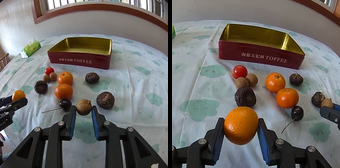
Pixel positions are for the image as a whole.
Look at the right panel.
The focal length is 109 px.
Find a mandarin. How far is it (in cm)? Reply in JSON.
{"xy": [241, 125], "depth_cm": 9.9}
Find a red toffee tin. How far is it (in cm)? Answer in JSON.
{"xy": [261, 56], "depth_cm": 25.9}
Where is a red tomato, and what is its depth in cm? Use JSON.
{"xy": [239, 71], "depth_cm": 21.1}
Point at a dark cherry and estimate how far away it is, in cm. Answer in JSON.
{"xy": [297, 113], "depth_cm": 16.7}
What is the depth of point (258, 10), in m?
0.569
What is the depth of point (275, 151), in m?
0.069
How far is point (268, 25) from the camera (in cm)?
52.7
